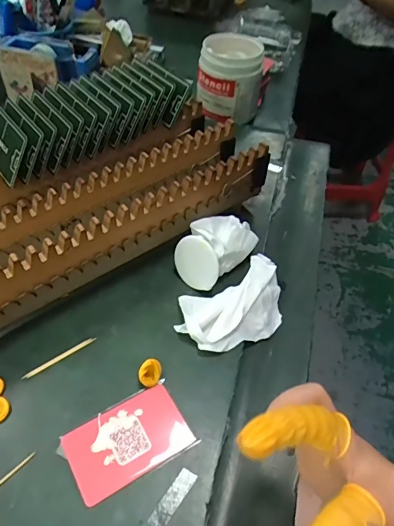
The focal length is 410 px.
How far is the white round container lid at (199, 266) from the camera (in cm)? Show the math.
Endpoints: (198, 235), (198, 290)
Real span ≈ 5.3 cm
Span in the image = 290 - 235 = 55 px
Depth = focal length · real span / span in the image = 410 · 5.3 / 55 = 39.5 cm
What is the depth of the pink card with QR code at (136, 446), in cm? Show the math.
Endpoints: (72, 474), (179, 410)
Real span ≈ 9.3 cm
Span in the image = √((179 - 72)² + (474 - 410)²) = 125 px
Depth = focal length · real span / span in the image = 410 · 9.3 / 125 = 30.5 cm
